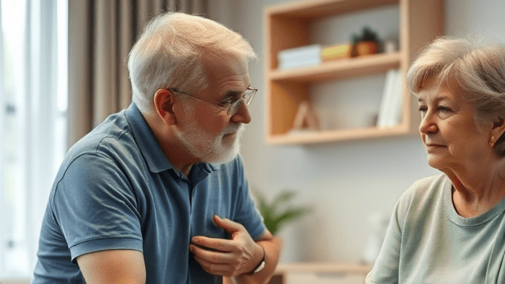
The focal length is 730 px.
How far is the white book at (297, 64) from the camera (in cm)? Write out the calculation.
Opposite edges: (278, 66), (320, 61)
True span: about 23.9 cm
Apparent span = sqrt((320 - 278)^2 + (66 - 61)^2) = 42 px
Distance = focal length * true span / apparent span = 730 * 23.9 / 42 = 415.4 cm
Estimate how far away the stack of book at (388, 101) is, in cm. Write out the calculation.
Opposite edges: (396, 69), (387, 127)
True span: about 30.7 cm
Apparent span = sqrt((396 - 387)^2 + (127 - 69)^2) = 59 px
Distance = focal length * true span / apparent span = 730 * 30.7 / 59 = 379.8 cm
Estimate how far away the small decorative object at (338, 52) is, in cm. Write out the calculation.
Opposite edges: (321, 54), (352, 49)
True span: about 17.4 cm
Apparent span = sqrt((352 - 321)^2 + (54 - 49)^2) = 31 px
Distance = focal length * true span / apparent span = 730 * 17.4 / 31 = 409.7 cm
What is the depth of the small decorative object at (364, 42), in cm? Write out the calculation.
Opposite edges: (351, 41), (380, 41)
True span: about 15.7 cm
Apparent span = 380 - 351 = 29 px
Distance = focal length * true span / apparent span = 730 * 15.7 / 29 = 395.2 cm
